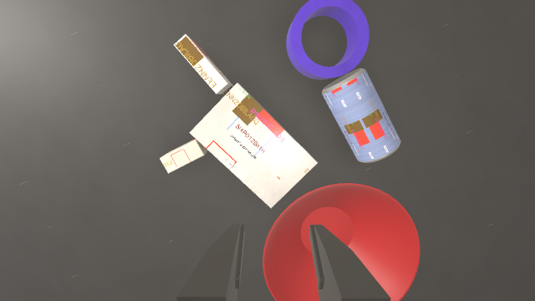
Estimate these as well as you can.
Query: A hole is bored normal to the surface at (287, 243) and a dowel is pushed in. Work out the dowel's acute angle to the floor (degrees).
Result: 40 deg
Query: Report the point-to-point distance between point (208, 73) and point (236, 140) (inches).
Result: 3.8 inches
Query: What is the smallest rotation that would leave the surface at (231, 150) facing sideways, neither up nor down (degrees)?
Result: 90 deg
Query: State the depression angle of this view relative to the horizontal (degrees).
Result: 79 deg
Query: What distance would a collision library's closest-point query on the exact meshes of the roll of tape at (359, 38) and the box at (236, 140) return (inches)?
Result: 3.0 inches
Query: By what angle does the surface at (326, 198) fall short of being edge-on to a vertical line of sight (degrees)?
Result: 40 deg
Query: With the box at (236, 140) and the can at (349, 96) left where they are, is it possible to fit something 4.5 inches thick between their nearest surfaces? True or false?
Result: false
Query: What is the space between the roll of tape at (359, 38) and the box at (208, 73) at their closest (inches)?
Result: 3.6 inches
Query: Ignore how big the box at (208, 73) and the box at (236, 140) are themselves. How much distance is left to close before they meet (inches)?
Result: 0.2 inches
